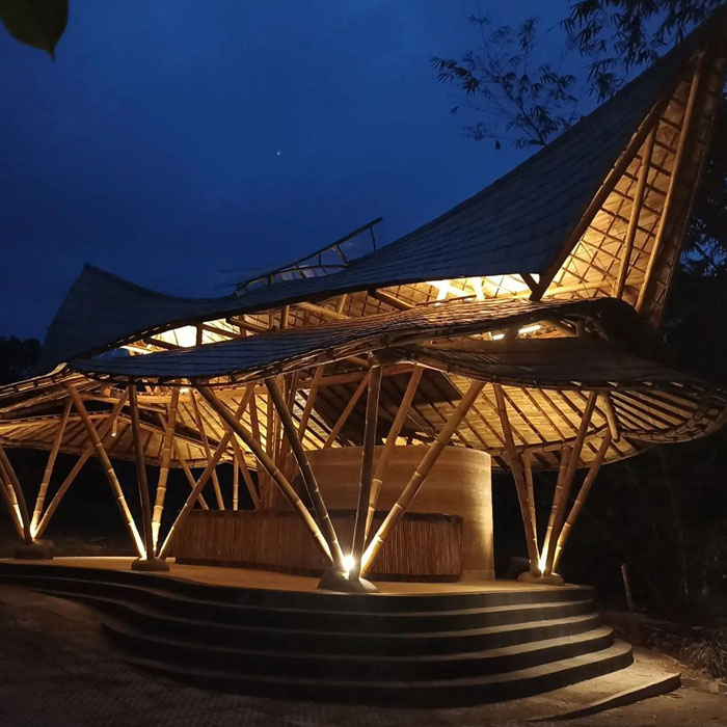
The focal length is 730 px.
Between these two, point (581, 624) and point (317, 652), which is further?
point (581, 624)

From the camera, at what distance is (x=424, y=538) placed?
1184 cm

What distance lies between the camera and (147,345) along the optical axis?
15867 mm

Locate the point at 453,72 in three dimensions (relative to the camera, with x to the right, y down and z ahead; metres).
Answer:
(2.88, -9.34, 23.23)

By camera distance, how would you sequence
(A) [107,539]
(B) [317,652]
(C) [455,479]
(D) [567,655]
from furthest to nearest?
(A) [107,539], (C) [455,479], (D) [567,655], (B) [317,652]

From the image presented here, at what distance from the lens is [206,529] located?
14.3 metres

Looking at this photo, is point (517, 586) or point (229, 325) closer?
point (517, 586)

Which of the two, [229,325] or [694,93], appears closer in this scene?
[694,93]

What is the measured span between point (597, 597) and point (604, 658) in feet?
35.4

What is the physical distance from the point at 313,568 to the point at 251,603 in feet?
11.1

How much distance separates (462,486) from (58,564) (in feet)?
24.6

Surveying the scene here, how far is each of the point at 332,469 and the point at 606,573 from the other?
9751 mm

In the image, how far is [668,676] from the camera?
9.16 m

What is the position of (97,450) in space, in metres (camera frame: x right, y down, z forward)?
(-4.55, 1.48, 12.39)

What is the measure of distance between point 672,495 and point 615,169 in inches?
363

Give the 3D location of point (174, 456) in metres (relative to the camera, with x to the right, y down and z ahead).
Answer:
(-6.00, 2.96, 23.06)

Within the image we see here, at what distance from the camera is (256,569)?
13016 millimetres

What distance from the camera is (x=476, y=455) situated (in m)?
14.6

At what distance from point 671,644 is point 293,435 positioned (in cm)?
819

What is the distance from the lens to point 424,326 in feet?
29.6

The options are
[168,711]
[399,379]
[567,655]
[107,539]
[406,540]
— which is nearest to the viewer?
[168,711]

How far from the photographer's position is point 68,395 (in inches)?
603

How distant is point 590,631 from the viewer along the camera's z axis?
10.6 meters
